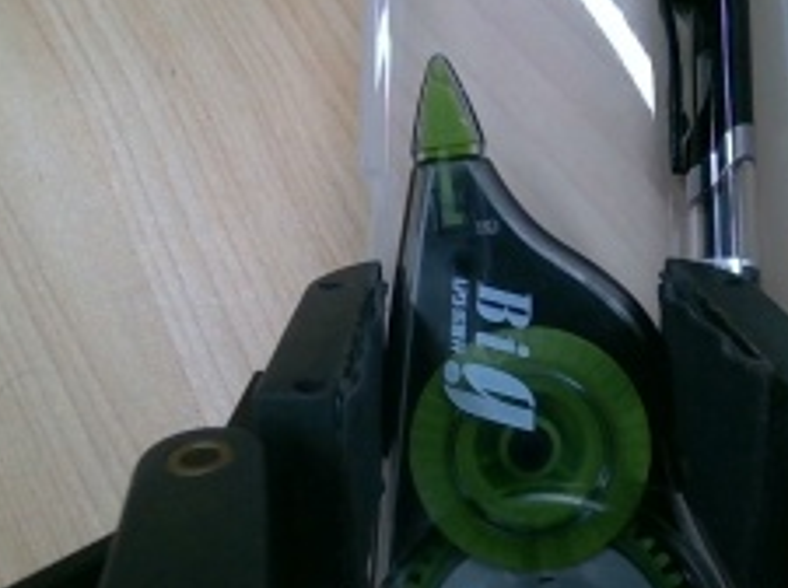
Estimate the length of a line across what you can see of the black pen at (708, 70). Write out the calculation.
Actual size ≈ 1.4 cm
Edge pixels: (670, 72), (751, 69)
Size in the image = sqrt((751 - 670)^2 + (72 - 69)^2) = 81 px
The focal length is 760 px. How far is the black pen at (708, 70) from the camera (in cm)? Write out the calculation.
Distance from the camera = focal length * actual size / size in the image = 760 * 1.4 / 81 = 13.1 cm
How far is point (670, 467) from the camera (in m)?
0.088
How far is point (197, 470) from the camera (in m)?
0.065
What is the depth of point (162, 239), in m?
0.140
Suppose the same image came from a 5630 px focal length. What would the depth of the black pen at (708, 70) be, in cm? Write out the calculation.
Distance from the camera = focal length * actual size / size in the image = 5630 * 1.4 / 81 = 97.3 cm
